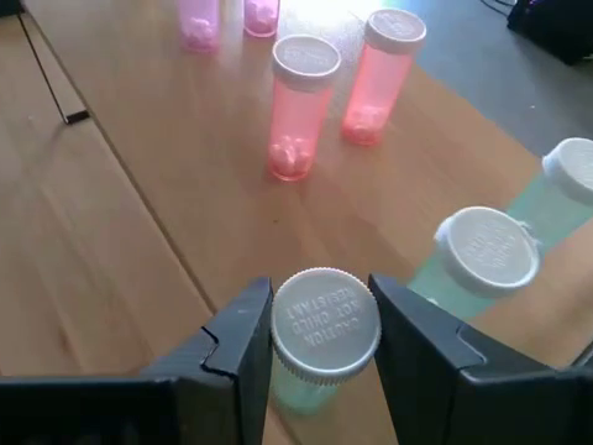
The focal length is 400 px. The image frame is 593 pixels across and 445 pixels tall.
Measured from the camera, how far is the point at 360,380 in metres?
0.15

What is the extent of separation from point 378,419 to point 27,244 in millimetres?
302

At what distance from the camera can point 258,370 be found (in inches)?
3.03

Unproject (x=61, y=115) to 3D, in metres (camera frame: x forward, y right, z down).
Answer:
(0.394, -0.237, -0.107)

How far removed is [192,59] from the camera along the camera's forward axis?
23.6cm

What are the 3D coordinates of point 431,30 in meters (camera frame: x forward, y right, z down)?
(2.190, 0.734, -1.046)

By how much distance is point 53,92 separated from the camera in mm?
411

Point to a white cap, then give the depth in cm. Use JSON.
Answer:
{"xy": [325, 324], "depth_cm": 9.1}

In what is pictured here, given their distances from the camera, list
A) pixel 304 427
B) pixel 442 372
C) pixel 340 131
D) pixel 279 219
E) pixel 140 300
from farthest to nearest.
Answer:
pixel 140 300 → pixel 340 131 → pixel 279 219 → pixel 304 427 → pixel 442 372

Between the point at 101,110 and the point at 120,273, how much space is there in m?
0.15

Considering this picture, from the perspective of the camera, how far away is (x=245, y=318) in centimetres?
7.8

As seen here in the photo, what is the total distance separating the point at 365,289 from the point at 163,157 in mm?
135

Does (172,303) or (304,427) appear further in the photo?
(172,303)

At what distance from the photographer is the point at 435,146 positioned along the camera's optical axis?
22.4 centimetres

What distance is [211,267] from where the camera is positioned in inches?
6.47

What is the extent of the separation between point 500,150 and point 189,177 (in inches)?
6.81

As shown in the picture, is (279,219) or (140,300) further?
(140,300)

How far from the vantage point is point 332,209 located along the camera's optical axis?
0.622 feet
